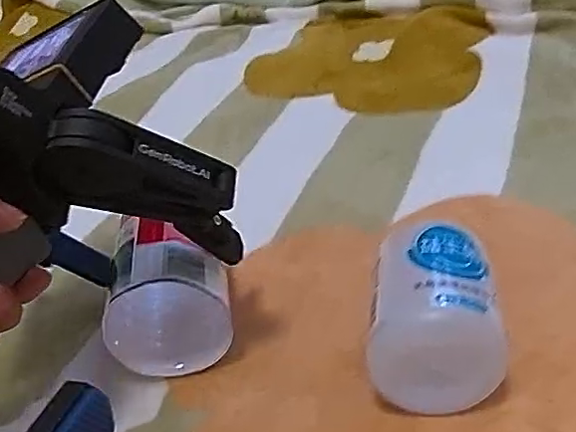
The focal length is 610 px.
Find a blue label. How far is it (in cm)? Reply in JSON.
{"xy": [446, 251], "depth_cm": 27.1}
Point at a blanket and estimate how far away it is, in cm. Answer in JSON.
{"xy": [564, 131], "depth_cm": 44.9}
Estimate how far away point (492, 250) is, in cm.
34.5
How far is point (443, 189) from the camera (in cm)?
40.3
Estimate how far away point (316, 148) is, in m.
0.464
